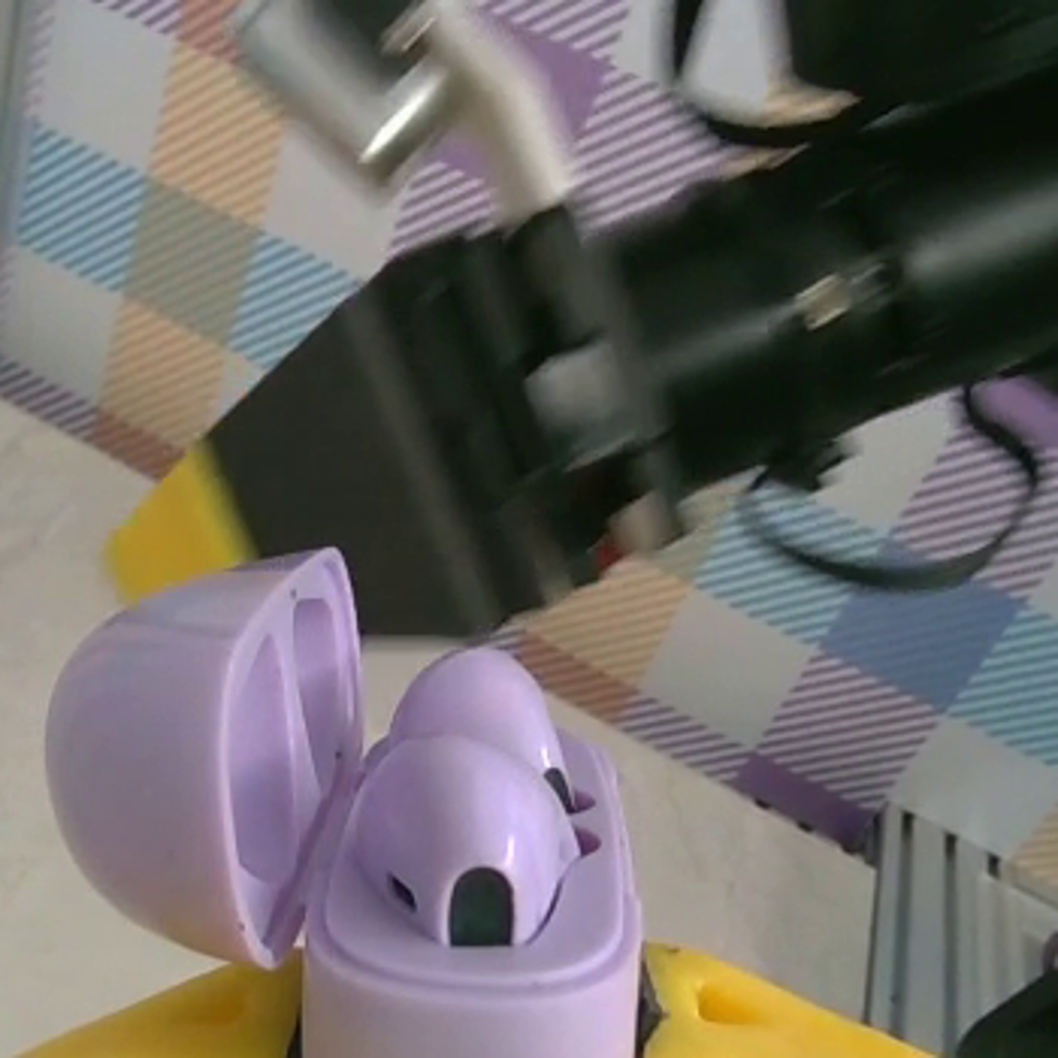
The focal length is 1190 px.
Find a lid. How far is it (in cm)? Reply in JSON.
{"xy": [207, 717], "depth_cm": 7.0}
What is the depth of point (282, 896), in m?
0.078
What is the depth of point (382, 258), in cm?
75.1
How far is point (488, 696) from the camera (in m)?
0.083
